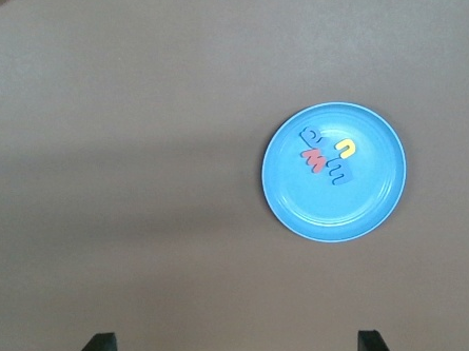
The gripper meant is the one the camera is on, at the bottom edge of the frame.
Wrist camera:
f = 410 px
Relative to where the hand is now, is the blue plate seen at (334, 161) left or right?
right
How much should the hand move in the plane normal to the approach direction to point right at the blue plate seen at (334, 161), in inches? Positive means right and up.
(4.4, 2.0)
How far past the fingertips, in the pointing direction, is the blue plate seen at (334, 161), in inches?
16.4
